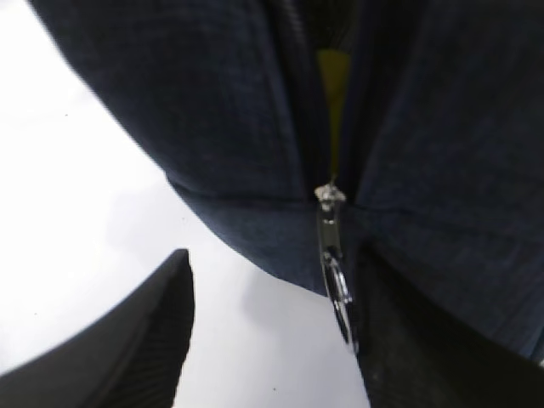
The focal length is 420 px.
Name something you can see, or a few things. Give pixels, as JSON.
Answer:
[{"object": "lemon", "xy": [331, 76]}]

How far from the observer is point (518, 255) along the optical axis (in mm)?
90

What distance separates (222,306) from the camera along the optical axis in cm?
18.6

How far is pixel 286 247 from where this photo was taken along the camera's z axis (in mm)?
126

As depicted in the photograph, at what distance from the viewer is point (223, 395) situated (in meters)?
0.169

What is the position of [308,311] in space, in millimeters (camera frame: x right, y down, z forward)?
(15, 52, 175)

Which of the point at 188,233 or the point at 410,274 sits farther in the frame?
the point at 188,233

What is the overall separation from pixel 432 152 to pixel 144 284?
67 mm

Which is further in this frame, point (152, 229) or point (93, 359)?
point (152, 229)

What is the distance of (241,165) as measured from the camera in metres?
0.090

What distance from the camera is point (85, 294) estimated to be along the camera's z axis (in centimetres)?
20.7

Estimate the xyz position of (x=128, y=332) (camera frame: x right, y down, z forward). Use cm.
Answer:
(-2.6, 2.6, 7.6)

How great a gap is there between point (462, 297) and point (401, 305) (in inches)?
1.66

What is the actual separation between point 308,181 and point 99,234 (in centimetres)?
16.5

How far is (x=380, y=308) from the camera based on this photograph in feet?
0.302

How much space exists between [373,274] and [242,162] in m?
0.041

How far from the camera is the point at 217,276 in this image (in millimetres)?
193

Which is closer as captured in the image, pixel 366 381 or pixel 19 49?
pixel 366 381
